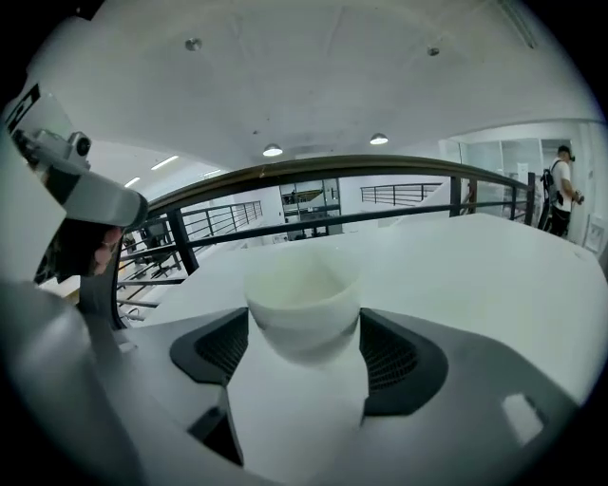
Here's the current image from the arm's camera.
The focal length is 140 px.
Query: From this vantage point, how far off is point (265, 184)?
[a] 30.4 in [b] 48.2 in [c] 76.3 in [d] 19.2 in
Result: d
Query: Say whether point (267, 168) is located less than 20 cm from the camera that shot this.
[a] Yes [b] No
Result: b
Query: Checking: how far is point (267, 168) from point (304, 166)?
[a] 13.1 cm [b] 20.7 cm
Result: a
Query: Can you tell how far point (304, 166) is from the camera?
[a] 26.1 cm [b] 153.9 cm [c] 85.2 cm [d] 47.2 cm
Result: d
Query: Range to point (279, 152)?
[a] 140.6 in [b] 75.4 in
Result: a
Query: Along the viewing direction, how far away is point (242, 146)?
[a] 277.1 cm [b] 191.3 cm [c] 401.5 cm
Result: c
